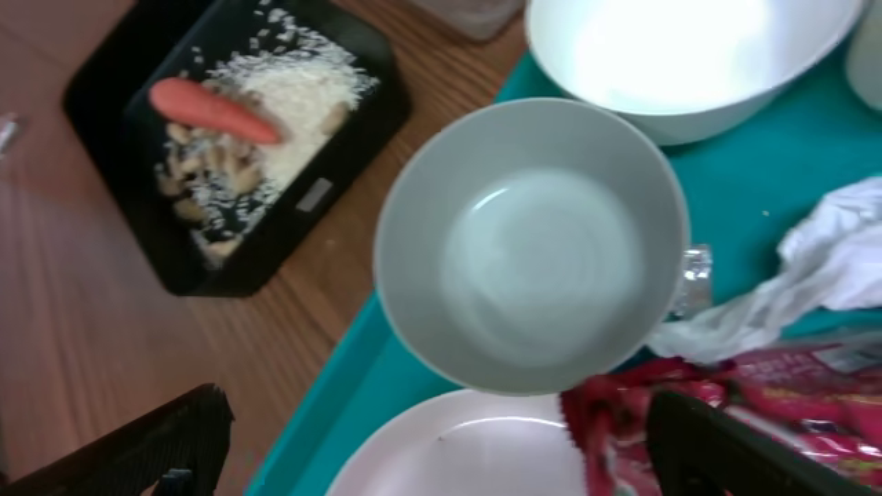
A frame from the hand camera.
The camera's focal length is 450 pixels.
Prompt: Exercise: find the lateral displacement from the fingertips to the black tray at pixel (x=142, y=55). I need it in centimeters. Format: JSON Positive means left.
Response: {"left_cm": 25.3}

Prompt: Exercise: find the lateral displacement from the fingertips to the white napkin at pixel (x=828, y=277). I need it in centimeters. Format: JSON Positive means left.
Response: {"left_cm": -11.9}

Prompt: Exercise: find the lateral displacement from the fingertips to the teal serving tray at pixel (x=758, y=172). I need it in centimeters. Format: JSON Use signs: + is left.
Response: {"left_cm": -13.6}

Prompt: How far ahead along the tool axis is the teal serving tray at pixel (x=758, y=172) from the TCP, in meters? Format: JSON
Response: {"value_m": 0.113}

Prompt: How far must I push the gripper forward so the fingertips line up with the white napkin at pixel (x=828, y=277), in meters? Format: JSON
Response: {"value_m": 0.048}

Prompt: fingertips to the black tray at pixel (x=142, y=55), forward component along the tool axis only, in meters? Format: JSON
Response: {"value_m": 0.336}

